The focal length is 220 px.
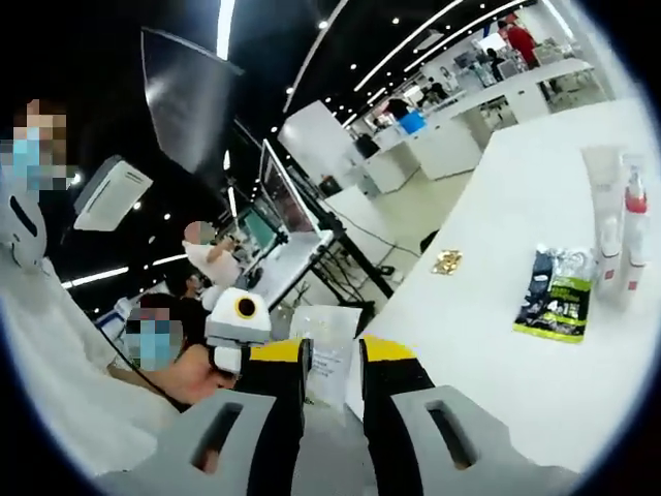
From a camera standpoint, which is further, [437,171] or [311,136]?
[311,136]

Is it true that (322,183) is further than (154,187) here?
Yes

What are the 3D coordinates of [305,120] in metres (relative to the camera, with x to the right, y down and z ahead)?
(-0.581, -2.653, 4.156)

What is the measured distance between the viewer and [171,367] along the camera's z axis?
180mm

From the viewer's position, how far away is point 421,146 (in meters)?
2.48

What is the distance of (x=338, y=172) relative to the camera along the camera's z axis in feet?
14.28

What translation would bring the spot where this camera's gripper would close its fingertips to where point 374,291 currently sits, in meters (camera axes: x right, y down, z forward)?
(0.350, 0.358, 1.693)

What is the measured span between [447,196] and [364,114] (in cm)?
388.6

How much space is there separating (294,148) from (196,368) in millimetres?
4975

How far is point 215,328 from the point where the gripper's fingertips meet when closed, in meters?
0.16

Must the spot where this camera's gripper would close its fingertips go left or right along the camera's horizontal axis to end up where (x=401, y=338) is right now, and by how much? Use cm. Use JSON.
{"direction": "right", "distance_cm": 11.0}

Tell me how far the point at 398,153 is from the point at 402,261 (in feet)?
7.75

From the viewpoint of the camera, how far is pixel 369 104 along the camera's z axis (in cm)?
482.2

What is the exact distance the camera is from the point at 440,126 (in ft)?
6.81

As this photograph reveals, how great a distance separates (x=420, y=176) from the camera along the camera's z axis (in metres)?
3.31

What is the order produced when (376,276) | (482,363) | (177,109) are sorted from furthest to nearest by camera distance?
(376,276)
(177,109)
(482,363)

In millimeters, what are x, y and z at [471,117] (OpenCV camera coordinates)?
(1832, -1663, 2085)

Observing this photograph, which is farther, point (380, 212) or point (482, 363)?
point (380, 212)

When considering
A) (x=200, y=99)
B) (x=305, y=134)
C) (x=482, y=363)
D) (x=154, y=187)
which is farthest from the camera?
(x=305, y=134)

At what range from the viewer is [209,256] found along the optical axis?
1.82 m

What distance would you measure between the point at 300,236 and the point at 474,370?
51.6 centimetres

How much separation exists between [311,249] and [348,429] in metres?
0.35

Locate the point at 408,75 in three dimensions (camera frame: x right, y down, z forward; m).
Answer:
(2.032, -4.470, 4.293)

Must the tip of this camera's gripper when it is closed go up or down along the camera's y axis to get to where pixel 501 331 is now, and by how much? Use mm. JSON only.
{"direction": "down", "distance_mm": 65}

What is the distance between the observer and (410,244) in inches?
79.27

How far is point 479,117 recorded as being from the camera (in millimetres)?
2168

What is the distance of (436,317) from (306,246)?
1.046 ft
